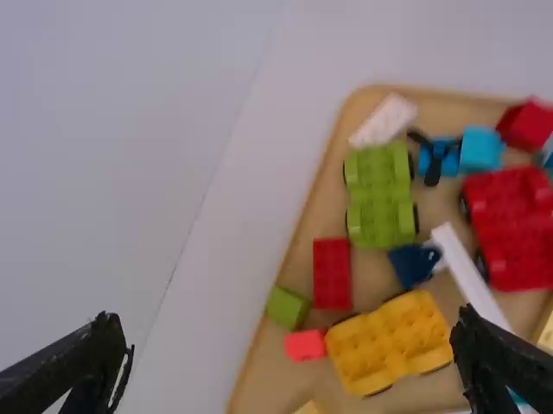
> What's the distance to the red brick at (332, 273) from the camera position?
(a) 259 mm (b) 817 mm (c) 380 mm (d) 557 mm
a
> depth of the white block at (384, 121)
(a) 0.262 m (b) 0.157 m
a
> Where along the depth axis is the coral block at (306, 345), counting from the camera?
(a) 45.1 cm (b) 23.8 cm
b
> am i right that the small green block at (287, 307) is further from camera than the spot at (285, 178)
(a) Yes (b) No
b
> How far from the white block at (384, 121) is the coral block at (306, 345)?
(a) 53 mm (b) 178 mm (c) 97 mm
b
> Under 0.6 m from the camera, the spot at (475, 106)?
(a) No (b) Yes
b
